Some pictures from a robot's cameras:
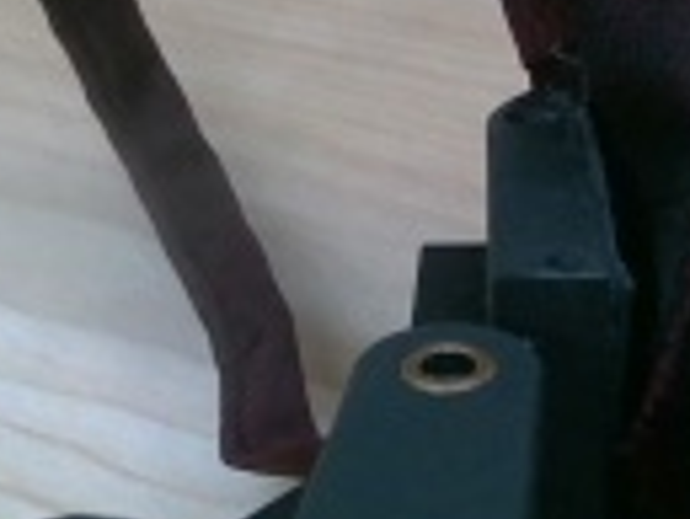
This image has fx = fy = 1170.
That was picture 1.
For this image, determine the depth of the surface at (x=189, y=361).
~20.7 cm
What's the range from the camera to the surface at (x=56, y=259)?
~22.1 cm
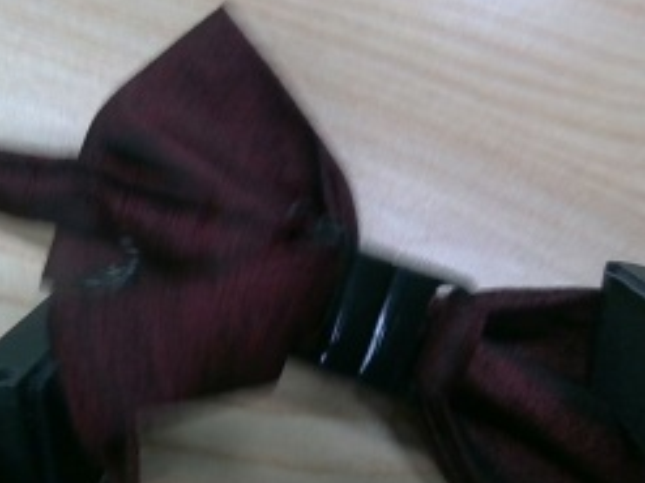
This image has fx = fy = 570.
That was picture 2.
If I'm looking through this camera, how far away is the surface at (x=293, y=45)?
~12.3 cm
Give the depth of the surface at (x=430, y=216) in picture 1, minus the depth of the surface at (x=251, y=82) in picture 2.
11.0 cm
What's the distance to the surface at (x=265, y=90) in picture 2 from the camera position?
~10.1 cm
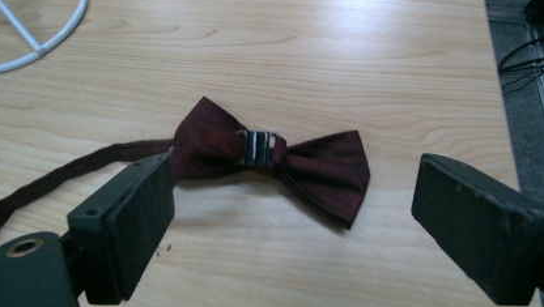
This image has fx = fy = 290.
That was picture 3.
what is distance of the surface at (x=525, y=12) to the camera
~106.8 cm
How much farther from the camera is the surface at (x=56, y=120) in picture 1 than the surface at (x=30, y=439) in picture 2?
17.1 cm
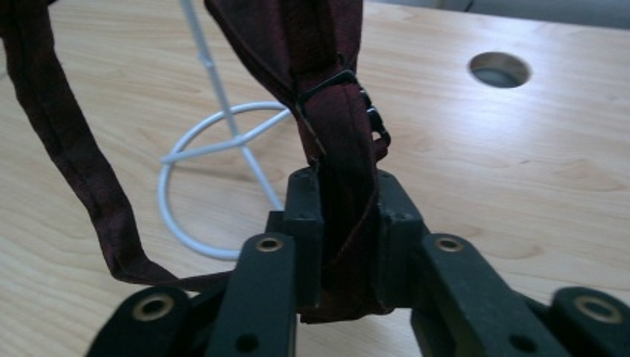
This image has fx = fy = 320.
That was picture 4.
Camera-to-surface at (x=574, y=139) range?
~22.8 cm
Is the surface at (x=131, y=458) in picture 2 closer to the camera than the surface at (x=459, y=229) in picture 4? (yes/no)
yes
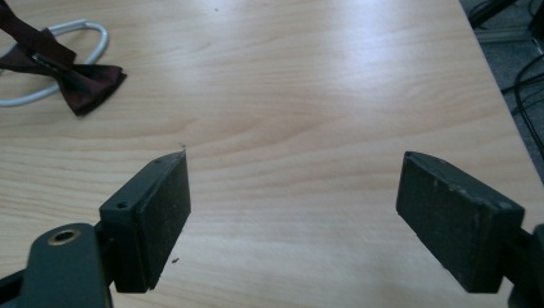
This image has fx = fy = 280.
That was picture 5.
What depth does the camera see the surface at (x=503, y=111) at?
~15.7 cm
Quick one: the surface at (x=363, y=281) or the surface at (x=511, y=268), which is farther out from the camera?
the surface at (x=363, y=281)
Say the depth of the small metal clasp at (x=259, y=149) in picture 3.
~15.7 cm
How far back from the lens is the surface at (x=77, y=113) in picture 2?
~11.7 cm
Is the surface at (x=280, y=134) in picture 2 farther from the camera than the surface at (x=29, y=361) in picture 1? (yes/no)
no
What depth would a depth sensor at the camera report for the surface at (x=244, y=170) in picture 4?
~24.1 cm
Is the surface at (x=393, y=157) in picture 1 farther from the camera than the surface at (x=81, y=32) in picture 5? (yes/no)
no
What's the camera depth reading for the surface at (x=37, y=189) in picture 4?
~25.2 cm
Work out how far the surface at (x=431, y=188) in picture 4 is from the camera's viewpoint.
~21.8 cm
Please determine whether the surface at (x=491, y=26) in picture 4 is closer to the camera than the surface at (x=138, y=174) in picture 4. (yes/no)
no
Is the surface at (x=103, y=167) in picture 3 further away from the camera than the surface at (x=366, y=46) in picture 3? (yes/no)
no
